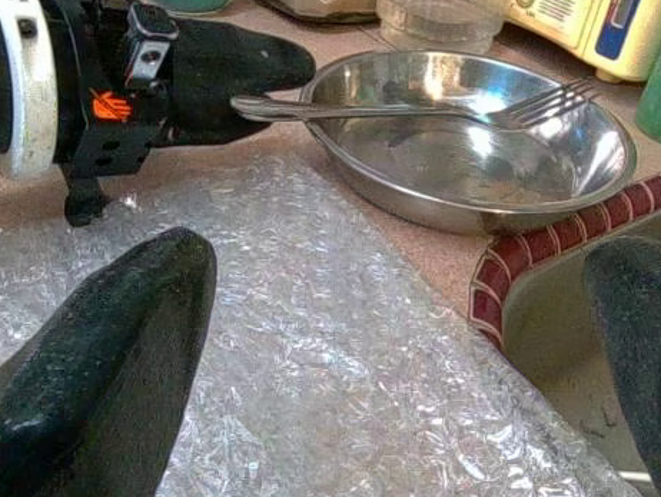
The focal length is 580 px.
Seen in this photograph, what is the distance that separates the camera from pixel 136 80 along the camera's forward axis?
0.611 feet

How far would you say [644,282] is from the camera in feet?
0.26

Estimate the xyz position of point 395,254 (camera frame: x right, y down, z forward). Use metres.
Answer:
(0.025, 0.002, 0.219)

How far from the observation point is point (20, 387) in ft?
0.20

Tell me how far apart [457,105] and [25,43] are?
9.12 inches

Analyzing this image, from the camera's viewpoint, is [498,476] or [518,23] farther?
[518,23]

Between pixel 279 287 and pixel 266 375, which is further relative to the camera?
pixel 279 287

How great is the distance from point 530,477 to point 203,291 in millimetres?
102

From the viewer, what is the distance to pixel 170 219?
0.22 m

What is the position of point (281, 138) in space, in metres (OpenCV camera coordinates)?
(-0.025, -0.057, 0.297)

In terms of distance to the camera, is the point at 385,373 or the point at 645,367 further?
the point at 385,373

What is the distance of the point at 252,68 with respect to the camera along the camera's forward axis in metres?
0.23

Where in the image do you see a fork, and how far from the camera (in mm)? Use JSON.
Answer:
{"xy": [407, 109], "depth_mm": 295}

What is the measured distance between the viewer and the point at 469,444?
152mm

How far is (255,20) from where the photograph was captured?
432 mm

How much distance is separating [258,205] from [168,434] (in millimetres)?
156

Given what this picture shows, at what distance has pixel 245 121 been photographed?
0.24 m

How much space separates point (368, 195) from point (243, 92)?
69 millimetres
